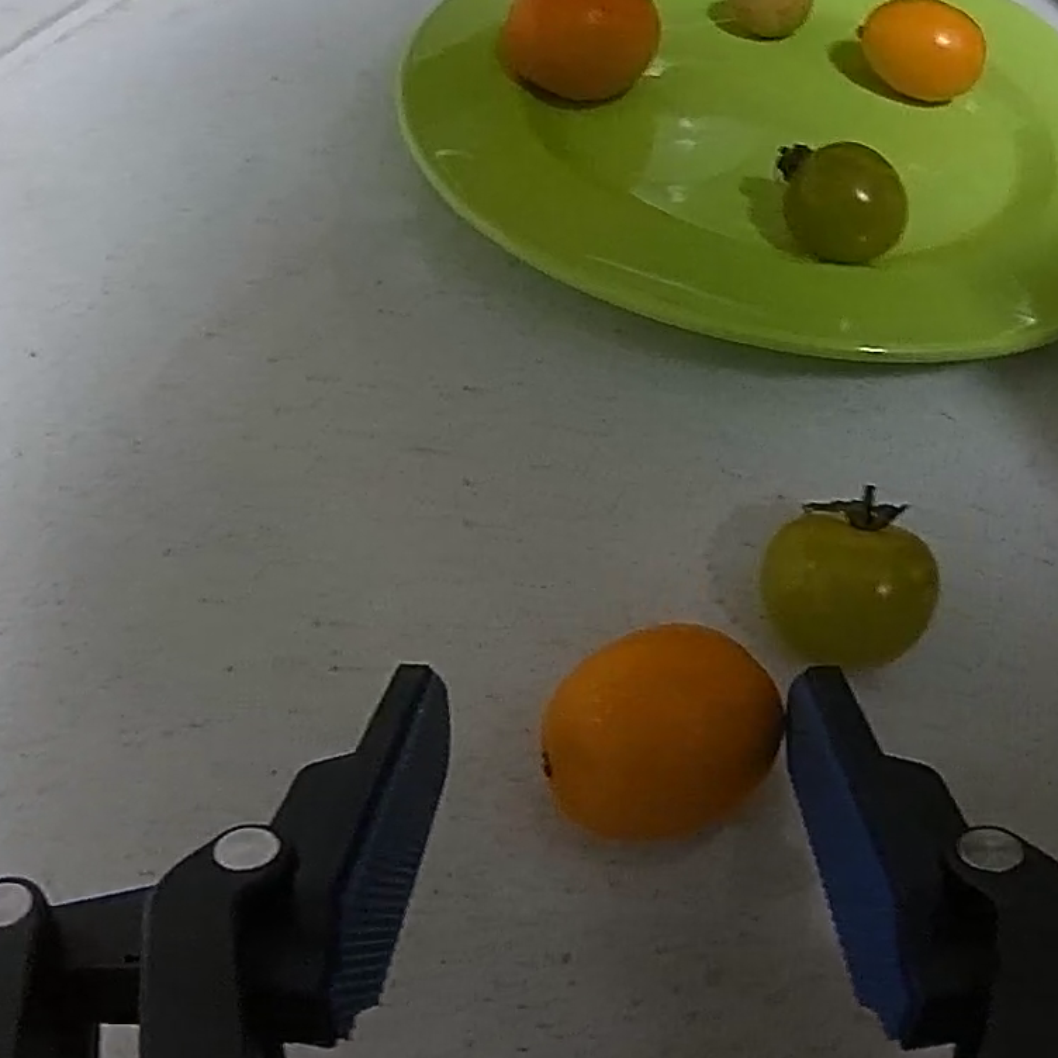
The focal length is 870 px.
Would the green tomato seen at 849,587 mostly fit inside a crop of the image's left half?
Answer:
no
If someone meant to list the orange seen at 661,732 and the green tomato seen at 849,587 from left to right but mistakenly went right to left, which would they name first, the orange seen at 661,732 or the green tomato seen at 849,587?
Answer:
the green tomato
